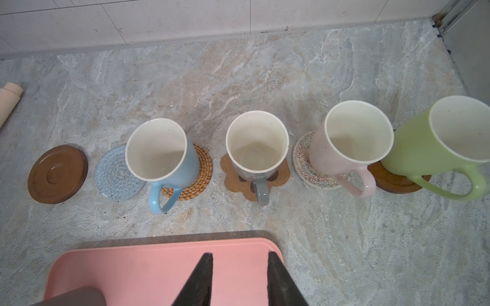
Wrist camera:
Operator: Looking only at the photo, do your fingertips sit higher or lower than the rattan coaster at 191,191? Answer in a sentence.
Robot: In the photo, the fingertips appear lower than the rattan coaster at 191,191.
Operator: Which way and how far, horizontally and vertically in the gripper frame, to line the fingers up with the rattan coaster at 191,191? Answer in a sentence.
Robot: Shift 8.7 cm left and 9.9 cm down.
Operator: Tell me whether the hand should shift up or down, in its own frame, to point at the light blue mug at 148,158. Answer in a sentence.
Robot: You'd move down.
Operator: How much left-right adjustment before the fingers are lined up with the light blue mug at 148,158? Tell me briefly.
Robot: Best guess: 13.6 cm left.
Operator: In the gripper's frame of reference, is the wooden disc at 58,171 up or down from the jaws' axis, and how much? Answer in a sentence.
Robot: You'd move 8.1 cm down.
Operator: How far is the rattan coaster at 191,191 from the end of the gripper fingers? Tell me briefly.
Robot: 23.7 cm.
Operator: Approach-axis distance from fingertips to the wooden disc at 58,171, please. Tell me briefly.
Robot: 23.6 cm.
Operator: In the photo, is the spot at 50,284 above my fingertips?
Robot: No.
